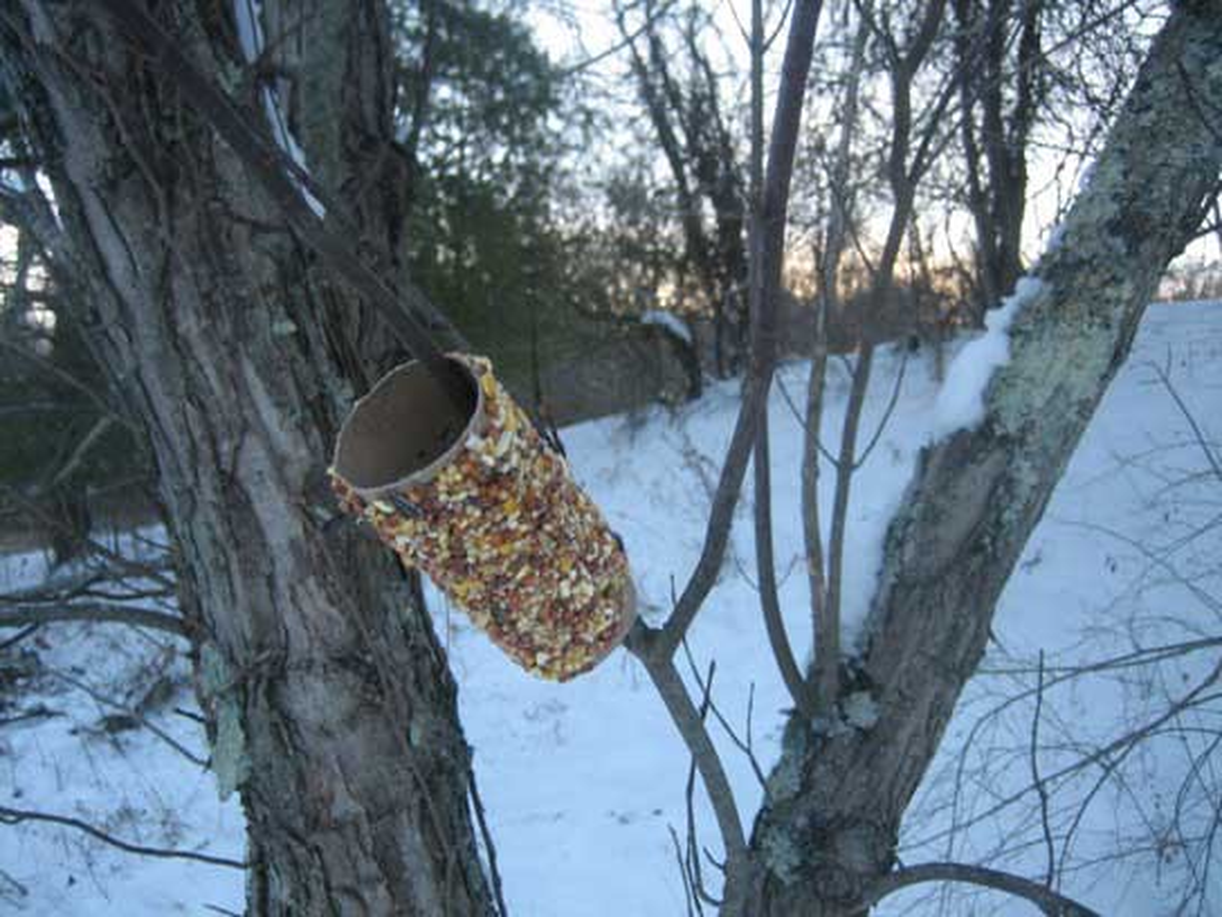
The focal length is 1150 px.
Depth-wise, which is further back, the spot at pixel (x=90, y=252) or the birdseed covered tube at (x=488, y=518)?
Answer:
The spot at pixel (x=90, y=252).
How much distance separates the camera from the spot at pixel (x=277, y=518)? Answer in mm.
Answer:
Roughly 515 mm.
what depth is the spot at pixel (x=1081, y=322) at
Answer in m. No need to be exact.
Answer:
Roughly 0.52 m.
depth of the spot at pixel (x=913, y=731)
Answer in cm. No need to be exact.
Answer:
Roughly 53 cm.
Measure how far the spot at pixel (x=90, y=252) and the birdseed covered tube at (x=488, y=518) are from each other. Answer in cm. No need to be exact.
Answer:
Roughly 24 cm.
